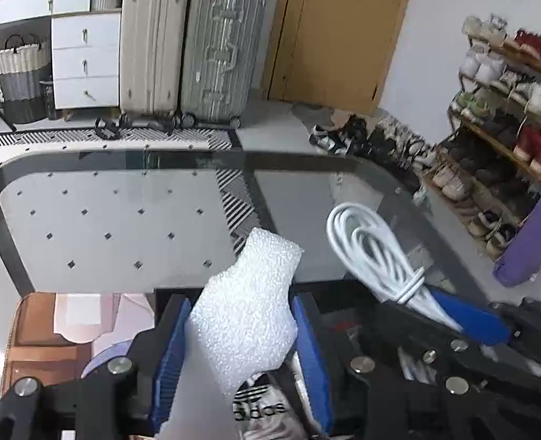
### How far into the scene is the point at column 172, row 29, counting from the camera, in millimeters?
About 1221 mm from the camera.

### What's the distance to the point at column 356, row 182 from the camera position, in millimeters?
Estimated at 582 mm.

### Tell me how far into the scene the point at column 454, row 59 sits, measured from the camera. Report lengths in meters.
Around 1.561 m.

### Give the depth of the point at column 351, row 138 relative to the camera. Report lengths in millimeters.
About 1692 mm.

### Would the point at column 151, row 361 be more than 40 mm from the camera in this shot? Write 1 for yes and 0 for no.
1

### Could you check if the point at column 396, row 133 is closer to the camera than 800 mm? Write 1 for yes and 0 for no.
0

